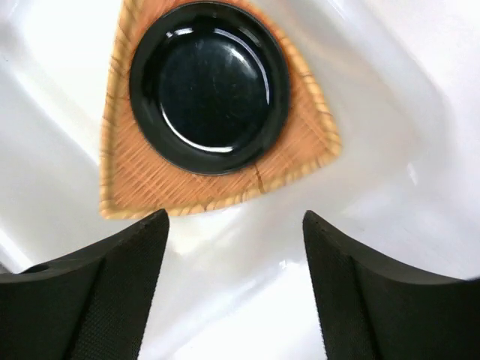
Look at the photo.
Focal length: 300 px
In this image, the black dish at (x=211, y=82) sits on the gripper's left.
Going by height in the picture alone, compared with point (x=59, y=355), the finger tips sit higher.
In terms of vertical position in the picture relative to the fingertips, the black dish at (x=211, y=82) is further up.
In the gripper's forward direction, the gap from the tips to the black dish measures 6 inches.
